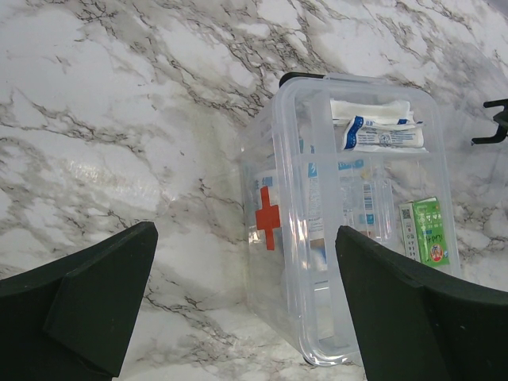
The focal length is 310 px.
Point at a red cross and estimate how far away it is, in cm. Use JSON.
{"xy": [267, 216], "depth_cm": 27.9}
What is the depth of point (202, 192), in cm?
32.5
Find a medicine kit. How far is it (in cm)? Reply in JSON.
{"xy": [343, 150], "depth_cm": 25.6}
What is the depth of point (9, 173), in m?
0.266
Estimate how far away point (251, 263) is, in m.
0.334
